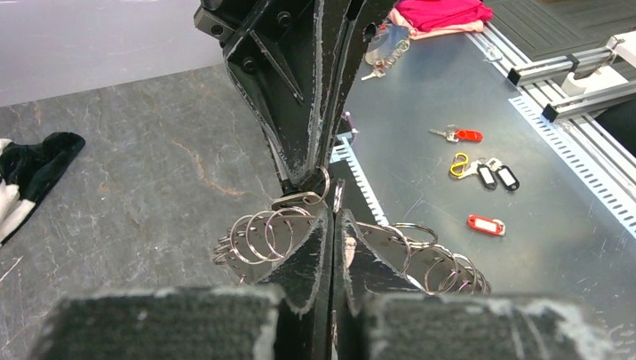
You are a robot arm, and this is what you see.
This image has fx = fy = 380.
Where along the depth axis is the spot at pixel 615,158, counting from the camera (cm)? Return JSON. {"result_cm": 63.1}
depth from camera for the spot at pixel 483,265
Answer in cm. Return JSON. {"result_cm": 52.1}
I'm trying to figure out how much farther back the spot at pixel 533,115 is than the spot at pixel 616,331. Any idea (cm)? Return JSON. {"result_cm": 23.3}
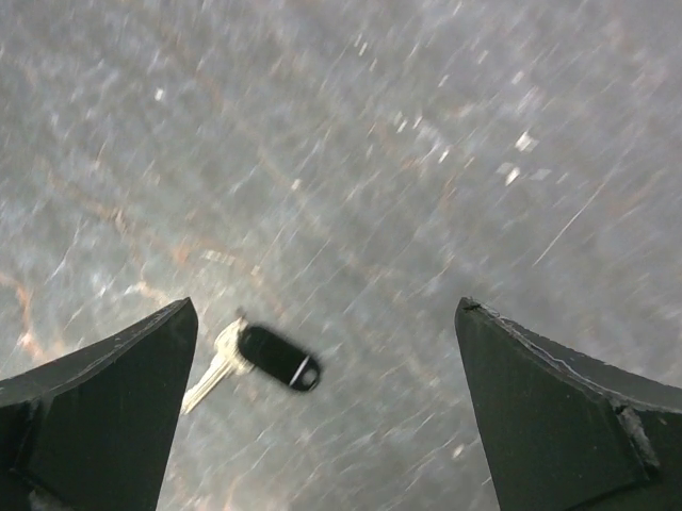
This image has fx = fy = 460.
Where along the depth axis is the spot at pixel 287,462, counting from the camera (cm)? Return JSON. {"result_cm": 22.8}
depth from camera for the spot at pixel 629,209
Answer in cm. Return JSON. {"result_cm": 27.2}
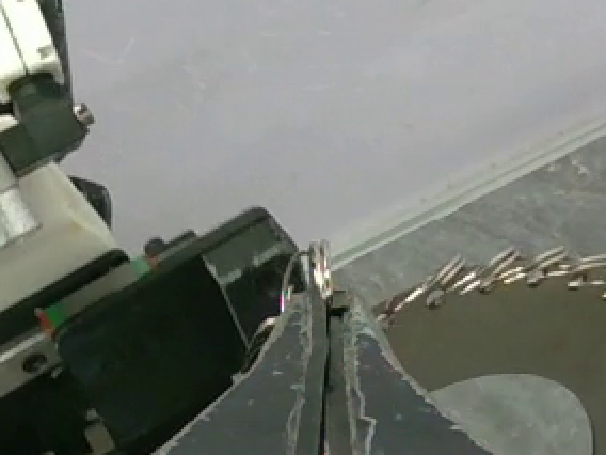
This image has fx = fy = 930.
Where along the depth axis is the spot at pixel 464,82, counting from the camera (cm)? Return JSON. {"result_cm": 79.7}
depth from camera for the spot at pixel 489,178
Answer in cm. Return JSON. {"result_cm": 78.2}
